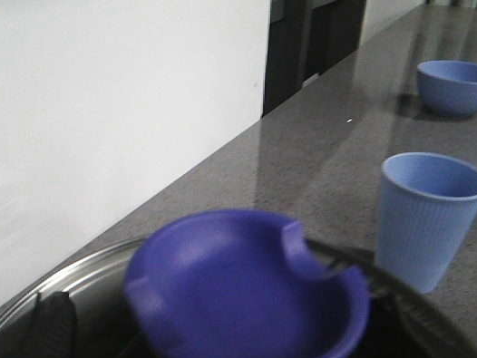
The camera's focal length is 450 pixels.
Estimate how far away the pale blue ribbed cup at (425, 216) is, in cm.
35.4
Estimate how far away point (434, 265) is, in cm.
37.7
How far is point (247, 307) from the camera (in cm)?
11.5
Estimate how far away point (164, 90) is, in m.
0.49
